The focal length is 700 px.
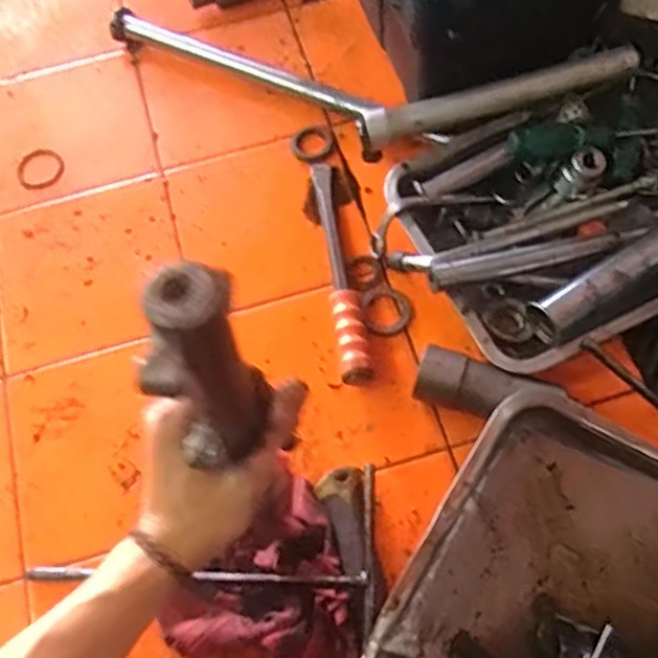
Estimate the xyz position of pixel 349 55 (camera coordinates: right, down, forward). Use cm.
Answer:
(2.6, -34.2, 88.6)

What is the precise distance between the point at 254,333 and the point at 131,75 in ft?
1.330

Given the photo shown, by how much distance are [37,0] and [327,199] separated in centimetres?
52.5

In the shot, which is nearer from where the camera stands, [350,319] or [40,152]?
[350,319]

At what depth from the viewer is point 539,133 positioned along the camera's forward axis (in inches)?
28.04

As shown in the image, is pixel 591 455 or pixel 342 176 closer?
pixel 591 455

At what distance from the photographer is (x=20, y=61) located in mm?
912

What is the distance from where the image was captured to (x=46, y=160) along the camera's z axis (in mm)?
832

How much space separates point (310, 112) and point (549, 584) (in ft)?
1.878

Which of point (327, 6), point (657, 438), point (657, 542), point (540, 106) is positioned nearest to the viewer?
point (657, 542)

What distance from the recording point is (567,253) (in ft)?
2.203

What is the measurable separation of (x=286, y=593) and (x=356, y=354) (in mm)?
223

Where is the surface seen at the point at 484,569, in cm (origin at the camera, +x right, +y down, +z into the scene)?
(13.0, 20.0, 57.8)

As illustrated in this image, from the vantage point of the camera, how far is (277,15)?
0.899 meters

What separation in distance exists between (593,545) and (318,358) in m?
0.303

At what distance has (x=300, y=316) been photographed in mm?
719

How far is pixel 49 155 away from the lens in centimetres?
83.2

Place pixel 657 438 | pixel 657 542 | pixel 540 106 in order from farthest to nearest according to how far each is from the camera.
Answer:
pixel 540 106, pixel 657 438, pixel 657 542

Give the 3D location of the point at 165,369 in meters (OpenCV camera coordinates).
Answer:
(-0.065, 0.016, 0.281)

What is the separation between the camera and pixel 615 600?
576mm

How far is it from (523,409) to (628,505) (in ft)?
0.405

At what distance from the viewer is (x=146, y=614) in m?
0.391

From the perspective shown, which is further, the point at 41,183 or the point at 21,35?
the point at 21,35
